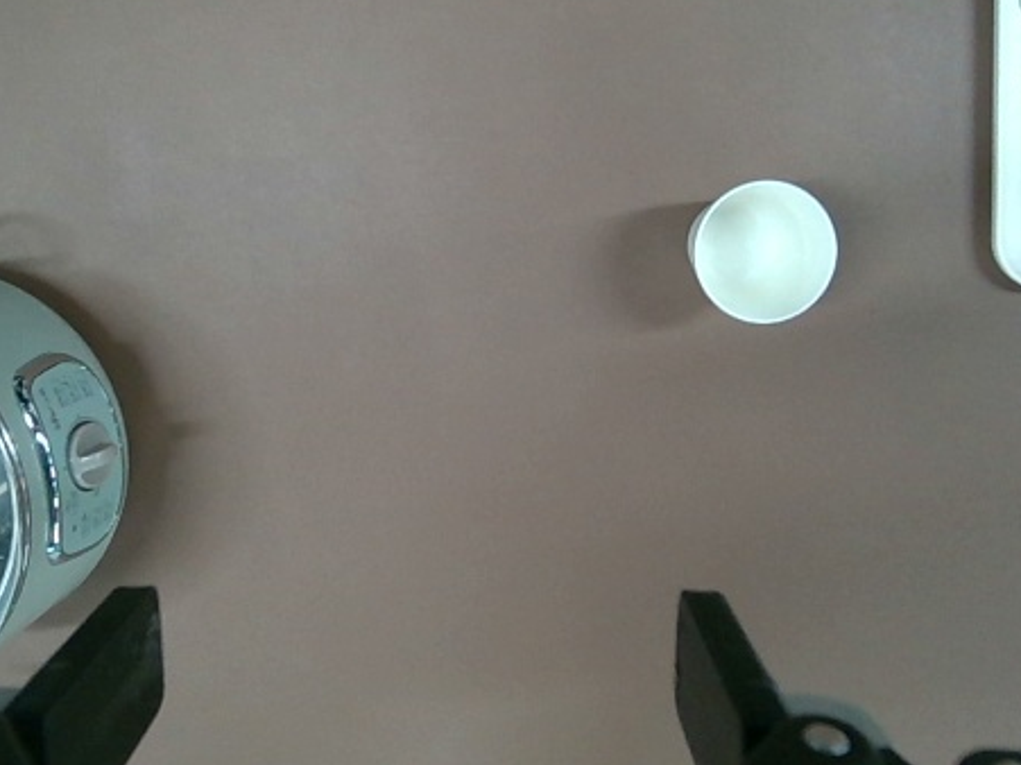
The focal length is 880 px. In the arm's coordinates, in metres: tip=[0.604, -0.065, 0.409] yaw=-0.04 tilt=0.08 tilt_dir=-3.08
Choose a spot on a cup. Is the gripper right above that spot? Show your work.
Cup: at (761, 245)
Where the gripper would land: (508, 340)
Error right in the picture ≈ 0.162 m
Error up in the picture ≈ 0.060 m
Picture right, in the arm's axes = (cos(yaw), sin(yaw)) = (cos(-0.04), sin(-0.04)) = (0.999, -0.040)
Picture up, in the arm's axes = (-sin(yaw), cos(yaw)) = (0.040, 0.999)
Move = error right × picture right + error up × picture up = 0.162 × (0.999, -0.040) + 0.060 × (0.040, 0.999) = (0.164, 0.053) m
Target = tip + move = (0.604, -0.065) + (0.164, 0.053) = (0.768, -0.012) m
Distance to move = √(0.164² + 0.053²) = 0.172 m
Lined up (within 0.02 m)? 0.172 ≥ 0.02, so no
